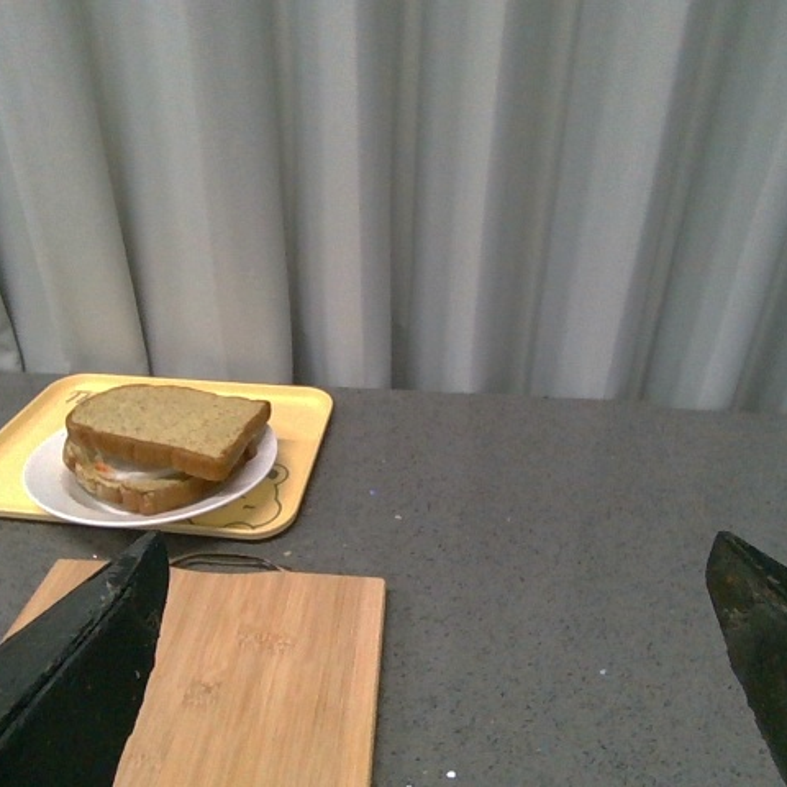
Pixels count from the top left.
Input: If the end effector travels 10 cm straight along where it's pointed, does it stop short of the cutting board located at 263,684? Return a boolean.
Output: true
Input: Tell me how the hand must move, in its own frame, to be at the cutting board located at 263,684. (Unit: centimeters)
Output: The gripper should go 7.1 cm to the left, 26.1 cm down and 16.8 cm forward.
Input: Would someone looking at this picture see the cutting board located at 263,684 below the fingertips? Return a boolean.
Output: True.
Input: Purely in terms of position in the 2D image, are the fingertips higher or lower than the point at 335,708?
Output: In the 2D image, the fingertips appear higher than the point at 335,708.
